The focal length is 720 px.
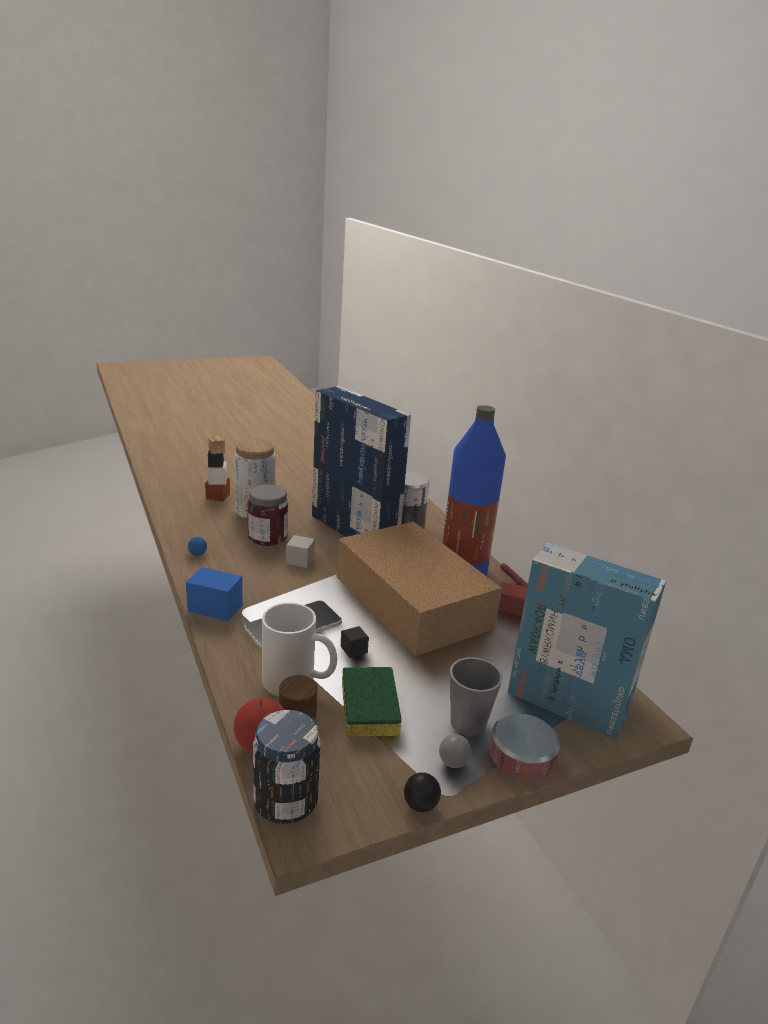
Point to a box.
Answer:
(417, 586)

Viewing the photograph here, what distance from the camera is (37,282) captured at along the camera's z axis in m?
3.563

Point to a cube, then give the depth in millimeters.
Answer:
(217, 491), 1499 millimeters

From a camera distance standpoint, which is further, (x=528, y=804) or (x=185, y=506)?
(x=185, y=506)

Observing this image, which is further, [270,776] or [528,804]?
[528,804]

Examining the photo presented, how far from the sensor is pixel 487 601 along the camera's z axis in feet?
3.696

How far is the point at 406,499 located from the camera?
4.563ft

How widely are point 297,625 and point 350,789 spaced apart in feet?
0.814

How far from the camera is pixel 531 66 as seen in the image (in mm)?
3525

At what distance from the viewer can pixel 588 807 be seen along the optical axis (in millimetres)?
1644

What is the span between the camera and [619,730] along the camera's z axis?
96.0 cm

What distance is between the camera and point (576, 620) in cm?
92.9

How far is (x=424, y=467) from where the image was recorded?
2.172 meters

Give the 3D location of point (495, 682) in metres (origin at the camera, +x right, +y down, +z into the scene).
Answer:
(0.146, 0.223, 0.946)

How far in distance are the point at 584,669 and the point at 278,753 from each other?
0.421 m

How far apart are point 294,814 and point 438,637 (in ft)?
1.249

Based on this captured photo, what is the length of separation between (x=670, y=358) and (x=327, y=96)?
398.3 centimetres

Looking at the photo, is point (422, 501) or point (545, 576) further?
point (422, 501)

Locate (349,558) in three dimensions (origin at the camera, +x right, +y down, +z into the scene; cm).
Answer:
(-5.8, 7.8, 121.5)
